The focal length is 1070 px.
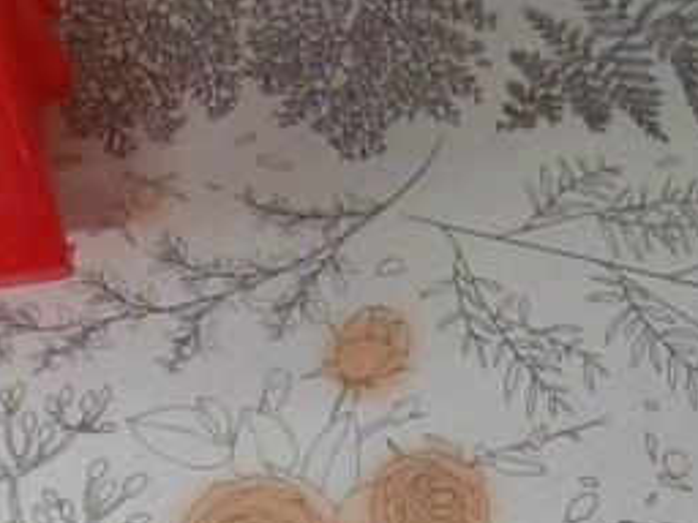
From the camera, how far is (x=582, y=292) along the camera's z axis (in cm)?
26.0

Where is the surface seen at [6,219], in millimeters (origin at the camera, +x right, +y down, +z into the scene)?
(-73, -9, 220)

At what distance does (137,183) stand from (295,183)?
0.04m

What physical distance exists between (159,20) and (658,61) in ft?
0.41

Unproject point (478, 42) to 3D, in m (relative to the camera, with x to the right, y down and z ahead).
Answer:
(0.032, -0.055, 0.275)

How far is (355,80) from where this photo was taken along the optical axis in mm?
273

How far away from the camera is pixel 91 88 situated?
27.2cm

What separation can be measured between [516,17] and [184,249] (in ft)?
0.34

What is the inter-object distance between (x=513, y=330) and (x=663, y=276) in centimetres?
3.8

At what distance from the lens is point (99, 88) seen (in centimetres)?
27.2

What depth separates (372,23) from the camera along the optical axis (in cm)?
27.6

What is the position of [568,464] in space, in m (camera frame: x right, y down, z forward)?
(0.050, 0.047, 0.251)

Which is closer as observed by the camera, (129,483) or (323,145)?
(129,483)

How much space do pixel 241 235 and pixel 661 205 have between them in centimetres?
10.1

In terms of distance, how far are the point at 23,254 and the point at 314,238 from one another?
72mm

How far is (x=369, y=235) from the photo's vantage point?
263 mm

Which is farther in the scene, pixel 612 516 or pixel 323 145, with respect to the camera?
pixel 323 145

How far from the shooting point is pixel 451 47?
10.83 inches

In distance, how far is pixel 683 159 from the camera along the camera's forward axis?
268 mm

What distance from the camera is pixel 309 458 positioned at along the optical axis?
25.0 cm
